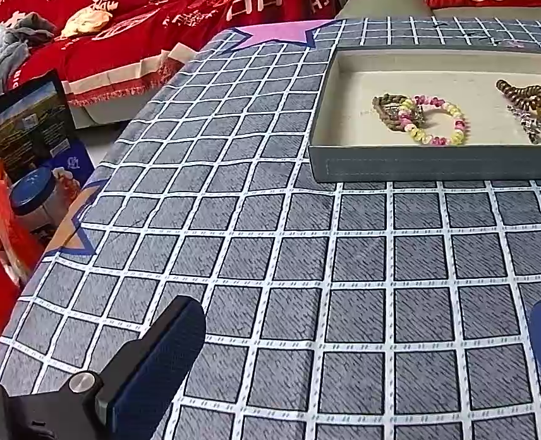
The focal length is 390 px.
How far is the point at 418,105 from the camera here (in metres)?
0.35

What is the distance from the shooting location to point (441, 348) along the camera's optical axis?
0.634 ft

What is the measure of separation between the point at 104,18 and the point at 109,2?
14.9cm

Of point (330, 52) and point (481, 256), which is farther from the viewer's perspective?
point (330, 52)

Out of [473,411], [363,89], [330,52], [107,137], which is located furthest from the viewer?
[107,137]

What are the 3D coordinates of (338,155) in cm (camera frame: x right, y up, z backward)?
(5.1, 4.9, -28.7)

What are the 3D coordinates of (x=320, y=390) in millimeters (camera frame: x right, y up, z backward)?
(23, -92, -196)

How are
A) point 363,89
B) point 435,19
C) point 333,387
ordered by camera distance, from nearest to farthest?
point 333,387, point 363,89, point 435,19

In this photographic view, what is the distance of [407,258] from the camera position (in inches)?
9.48

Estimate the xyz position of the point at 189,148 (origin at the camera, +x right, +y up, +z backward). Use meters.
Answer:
(-0.085, 0.070, -0.392)

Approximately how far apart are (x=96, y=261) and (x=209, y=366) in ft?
0.48

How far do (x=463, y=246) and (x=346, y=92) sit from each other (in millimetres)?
237

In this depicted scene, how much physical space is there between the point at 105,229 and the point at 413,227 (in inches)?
10.15

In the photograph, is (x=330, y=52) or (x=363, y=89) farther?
(x=330, y=52)

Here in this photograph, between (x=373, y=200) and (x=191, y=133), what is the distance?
0.22 metres

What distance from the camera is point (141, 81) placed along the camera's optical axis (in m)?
1.22

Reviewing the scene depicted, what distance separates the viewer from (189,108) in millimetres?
462

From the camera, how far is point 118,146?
1.384 ft

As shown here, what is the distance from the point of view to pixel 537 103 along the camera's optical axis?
0.30 m

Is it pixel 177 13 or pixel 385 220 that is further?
pixel 177 13

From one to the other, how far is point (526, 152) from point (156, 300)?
0.954 ft

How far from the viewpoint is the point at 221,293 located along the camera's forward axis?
0.26 metres

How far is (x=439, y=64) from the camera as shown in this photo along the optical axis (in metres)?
0.40
